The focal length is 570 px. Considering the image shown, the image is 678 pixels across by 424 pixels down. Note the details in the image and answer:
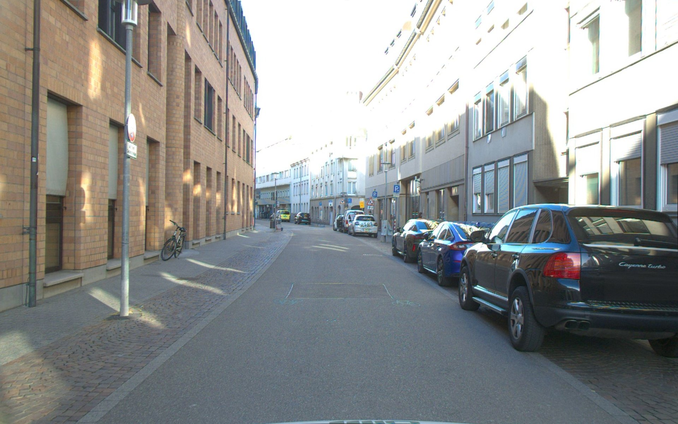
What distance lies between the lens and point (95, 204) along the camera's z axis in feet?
39.3

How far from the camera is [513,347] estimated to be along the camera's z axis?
264 inches

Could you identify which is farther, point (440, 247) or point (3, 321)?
point (440, 247)

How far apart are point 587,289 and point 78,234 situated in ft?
31.2

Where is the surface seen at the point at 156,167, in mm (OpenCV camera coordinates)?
(-5704, -1179, 17309)

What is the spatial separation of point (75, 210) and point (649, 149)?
10916 mm

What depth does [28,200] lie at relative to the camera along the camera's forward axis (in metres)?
9.18

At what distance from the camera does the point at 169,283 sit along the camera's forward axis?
1285 cm

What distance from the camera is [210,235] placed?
2777cm

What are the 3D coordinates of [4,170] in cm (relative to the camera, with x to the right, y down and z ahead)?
(-508, -55, 853)

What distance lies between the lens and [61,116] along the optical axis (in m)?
11.0

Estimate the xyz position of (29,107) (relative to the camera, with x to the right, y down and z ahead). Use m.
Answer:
(-5.08, -1.55, 9.20)

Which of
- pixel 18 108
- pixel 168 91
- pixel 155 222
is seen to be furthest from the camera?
pixel 168 91

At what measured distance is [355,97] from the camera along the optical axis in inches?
2733

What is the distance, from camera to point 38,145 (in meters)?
9.14

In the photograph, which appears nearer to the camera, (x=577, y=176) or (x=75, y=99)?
(x=75, y=99)

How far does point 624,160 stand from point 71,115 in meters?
11.0

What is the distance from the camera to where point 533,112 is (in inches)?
620

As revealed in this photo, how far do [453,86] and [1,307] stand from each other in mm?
21220

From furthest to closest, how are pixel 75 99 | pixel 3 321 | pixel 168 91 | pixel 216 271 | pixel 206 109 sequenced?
pixel 206 109 > pixel 168 91 > pixel 216 271 > pixel 75 99 > pixel 3 321

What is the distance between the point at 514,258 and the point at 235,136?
31428mm

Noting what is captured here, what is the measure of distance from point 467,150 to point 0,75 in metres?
17.5

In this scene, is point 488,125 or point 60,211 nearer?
point 60,211
